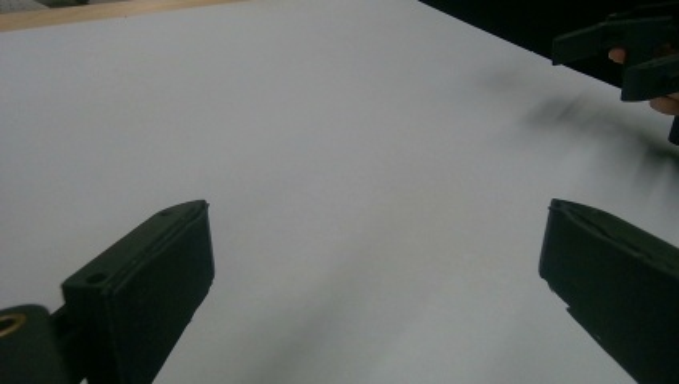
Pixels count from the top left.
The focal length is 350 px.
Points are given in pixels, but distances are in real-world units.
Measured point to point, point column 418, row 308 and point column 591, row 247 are 11.0 cm apart.
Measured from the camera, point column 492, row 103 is 33.9 cm away.
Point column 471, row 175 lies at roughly 25.3 cm from the camera.
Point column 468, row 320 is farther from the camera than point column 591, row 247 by 9.8 cm.
